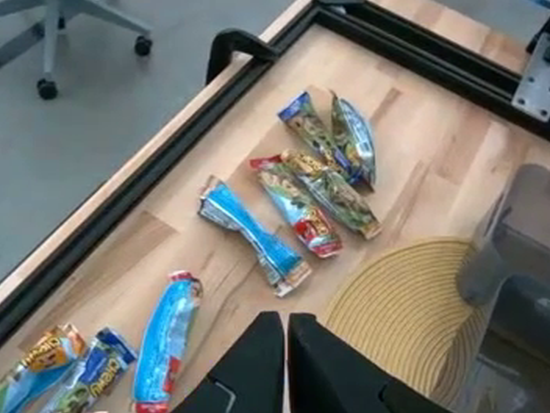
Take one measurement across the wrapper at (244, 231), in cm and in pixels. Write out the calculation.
Physical span ≈ 13.0 cm
Edges: (203, 190), (298, 285)
Span in the image = √((298 - 203)² + (285 - 190)²) = 134 px
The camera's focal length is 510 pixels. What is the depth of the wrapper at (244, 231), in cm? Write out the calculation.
Depth = focal length · physical span / span in the image = 510 · 13.0 / 134 = 49.5 cm
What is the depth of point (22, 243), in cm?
138.8
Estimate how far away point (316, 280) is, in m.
0.49
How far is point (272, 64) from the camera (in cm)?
63.5
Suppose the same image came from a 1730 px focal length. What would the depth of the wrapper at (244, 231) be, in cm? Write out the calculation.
Depth = focal length · physical span / span in the image = 1730 · 13.0 / 134 = 167.8 cm
